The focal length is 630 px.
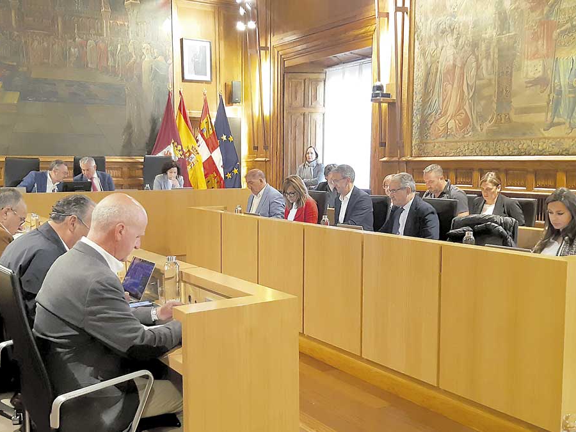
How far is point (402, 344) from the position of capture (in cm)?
393

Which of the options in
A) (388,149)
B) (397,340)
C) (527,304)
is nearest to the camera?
(527,304)

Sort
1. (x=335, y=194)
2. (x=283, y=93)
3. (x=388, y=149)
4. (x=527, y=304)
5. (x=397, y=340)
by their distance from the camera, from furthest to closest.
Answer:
1. (x=283, y=93)
2. (x=388, y=149)
3. (x=335, y=194)
4. (x=397, y=340)
5. (x=527, y=304)

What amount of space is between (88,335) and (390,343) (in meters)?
2.18

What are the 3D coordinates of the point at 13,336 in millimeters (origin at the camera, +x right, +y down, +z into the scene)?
(-1084, 475, 2447)

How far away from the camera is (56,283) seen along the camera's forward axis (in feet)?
7.98

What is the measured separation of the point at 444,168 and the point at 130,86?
231 inches

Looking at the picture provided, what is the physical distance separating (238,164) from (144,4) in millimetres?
3418

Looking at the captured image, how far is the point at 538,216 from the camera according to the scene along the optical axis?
25.3 feet

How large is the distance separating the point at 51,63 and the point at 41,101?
26.4 inches

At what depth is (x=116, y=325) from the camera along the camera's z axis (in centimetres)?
234

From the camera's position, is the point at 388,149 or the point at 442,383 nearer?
the point at 442,383

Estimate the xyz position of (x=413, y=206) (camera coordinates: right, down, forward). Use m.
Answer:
(1.01, -0.08, 5.15)

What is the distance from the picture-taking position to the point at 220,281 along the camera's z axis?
2.87 metres

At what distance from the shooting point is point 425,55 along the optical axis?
900 centimetres

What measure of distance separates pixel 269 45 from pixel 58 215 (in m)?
9.43

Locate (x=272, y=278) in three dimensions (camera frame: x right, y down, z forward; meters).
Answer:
(-0.12, 0.51, 5.17)

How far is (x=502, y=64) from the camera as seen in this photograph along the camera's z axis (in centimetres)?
798

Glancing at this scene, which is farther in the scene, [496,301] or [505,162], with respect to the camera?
[505,162]

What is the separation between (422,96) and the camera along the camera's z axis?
29.9 ft

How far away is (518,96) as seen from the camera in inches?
308

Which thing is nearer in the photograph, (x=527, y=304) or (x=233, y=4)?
(x=527, y=304)

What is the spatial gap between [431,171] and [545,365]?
402cm
